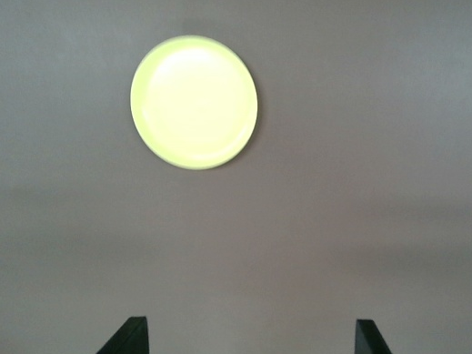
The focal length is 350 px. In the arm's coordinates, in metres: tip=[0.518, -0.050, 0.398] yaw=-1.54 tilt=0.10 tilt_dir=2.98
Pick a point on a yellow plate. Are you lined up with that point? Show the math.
Yellow plate: at (194, 103)
Going straight down, the gripper lands at: (274, 183)
Gap right in the image ~ -0.117 m
Gap up in the image ~ 0.123 m
Image right, in the arm's axes = (cos(yaw), sin(yaw)) = (cos(-1.54), sin(-1.54)) = (0.031, -1.000)
Image up, in the arm's axes = (-sin(yaw), cos(yaw)) = (1.000, 0.031)
Move = gap right * image right + gap up * image up = -0.117 * (0.031, -1.000) + 0.123 * (1.000, 0.031) = (0.119, 0.121) m
Target = tip + move = (0.518, -0.050) + (0.119, 0.121) = (0.637, 0.071) m
Length of the move = sqrt(0.119**2 + 0.121**2) = 0.170 m
Lined up (within 0.02 m)? 0.170 >= 0.02, so no
